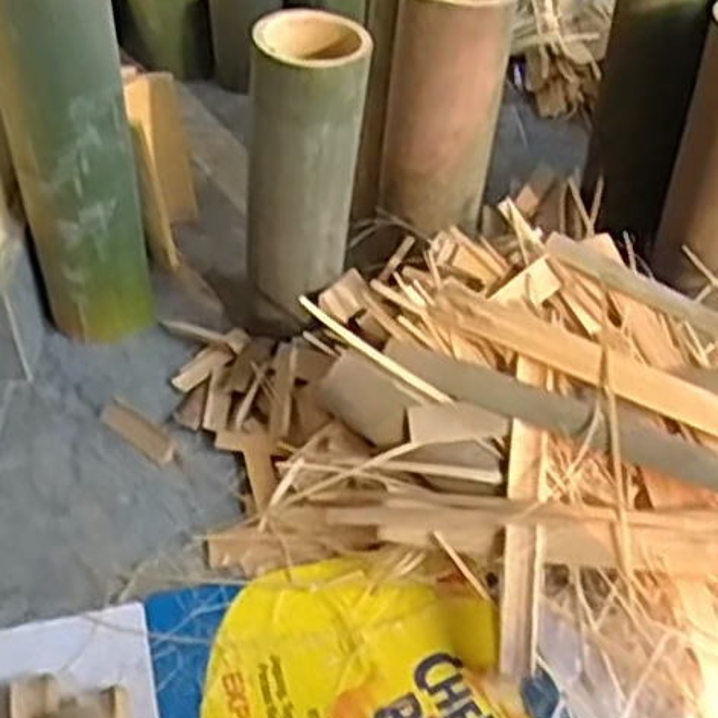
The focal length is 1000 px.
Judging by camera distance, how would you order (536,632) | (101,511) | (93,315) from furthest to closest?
(93,315) > (101,511) > (536,632)

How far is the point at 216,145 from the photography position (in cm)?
112.7

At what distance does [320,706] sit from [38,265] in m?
0.449

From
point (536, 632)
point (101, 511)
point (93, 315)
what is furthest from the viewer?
point (93, 315)

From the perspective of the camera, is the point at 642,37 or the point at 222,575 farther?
the point at 642,37

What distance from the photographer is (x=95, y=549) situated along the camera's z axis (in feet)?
2.418

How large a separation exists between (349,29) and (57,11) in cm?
20.4

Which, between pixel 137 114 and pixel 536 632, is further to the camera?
pixel 137 114

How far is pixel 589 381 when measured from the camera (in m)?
0.742

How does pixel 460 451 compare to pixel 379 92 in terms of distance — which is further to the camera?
pixel 379 92

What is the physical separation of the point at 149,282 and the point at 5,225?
0.147 meters

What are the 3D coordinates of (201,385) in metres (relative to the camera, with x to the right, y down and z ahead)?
(-0.133, 0.023, 0.854)

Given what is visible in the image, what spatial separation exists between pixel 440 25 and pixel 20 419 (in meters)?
0.458

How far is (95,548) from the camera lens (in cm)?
73.8

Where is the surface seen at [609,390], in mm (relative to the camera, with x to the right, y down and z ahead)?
(184, 23, 735)

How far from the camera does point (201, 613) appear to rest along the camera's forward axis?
0.697m

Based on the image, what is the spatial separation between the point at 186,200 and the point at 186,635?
478mm

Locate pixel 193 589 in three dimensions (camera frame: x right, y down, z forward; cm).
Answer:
(-11.7, 16.3, 70.9)

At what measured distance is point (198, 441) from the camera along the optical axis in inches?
31.87

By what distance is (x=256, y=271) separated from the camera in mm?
850

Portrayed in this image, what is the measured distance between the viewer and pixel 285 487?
0.767 meters

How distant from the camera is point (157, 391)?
0.852 metres

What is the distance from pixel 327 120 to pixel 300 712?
411 millimetres
